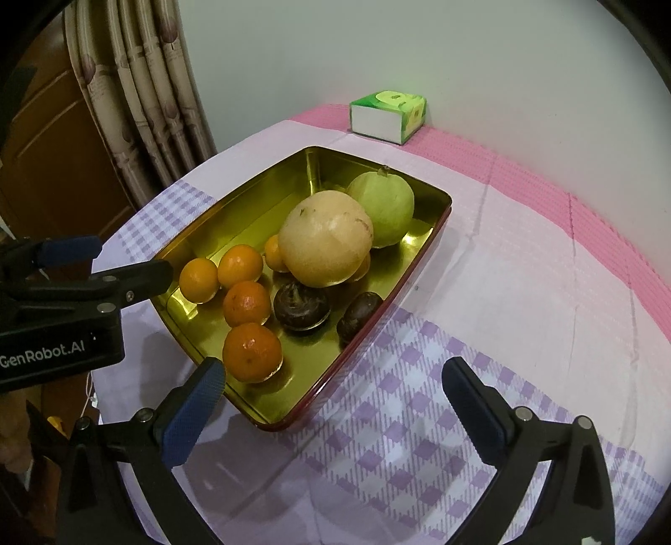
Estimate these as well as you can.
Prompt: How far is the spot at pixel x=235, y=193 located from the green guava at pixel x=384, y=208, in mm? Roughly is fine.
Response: About 140 millimetres, straight-line.

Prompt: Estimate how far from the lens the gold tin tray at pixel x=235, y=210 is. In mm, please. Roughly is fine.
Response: 236 millimetres or so.

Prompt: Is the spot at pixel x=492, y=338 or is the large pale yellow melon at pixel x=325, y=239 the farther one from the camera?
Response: The spot at pixel x=492, y=338 is the farther one.

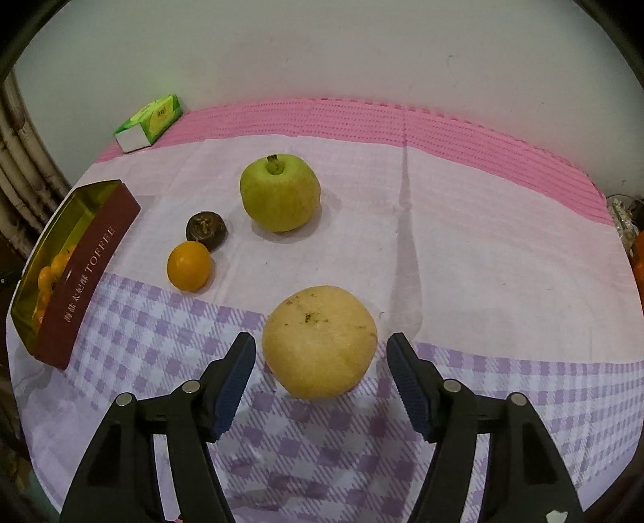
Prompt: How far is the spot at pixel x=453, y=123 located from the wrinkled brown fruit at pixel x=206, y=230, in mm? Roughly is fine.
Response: About 398 millimetres, straight-line.

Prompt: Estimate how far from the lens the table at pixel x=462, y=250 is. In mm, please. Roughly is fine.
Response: 195 millimetres or so.

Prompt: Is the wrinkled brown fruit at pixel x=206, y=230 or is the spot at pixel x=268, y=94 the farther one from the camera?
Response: The spot at pixel x=268, y=94 is the farther one.

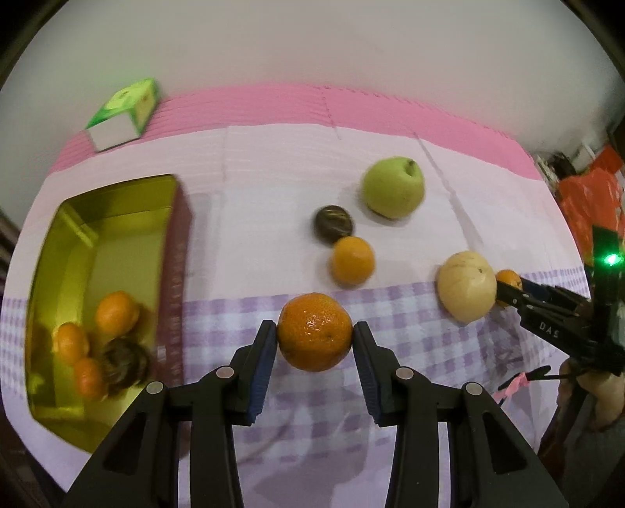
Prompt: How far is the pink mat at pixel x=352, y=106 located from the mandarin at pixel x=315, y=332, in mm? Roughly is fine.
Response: About 392 millimetres, straight-line.

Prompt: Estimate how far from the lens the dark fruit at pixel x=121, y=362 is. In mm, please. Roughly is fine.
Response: 125 millimetres or so.

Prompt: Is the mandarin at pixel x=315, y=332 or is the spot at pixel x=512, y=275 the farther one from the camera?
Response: The spot at pixel x=512, y=275 is the farther one.

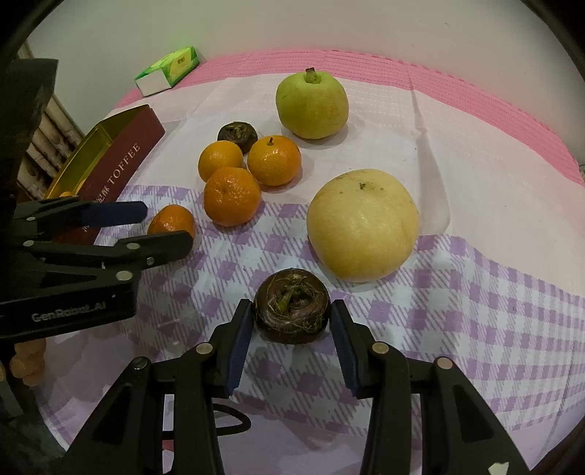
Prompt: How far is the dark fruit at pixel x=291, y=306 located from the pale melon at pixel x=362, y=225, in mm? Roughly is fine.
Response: About 52 millimetres, straight-line.

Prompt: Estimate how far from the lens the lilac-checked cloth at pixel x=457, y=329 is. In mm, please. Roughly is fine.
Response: 98 millimetres or so.

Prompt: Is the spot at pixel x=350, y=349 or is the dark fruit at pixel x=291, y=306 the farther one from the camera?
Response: The dark fruit at pixel x=291, y=306 is the farther one.

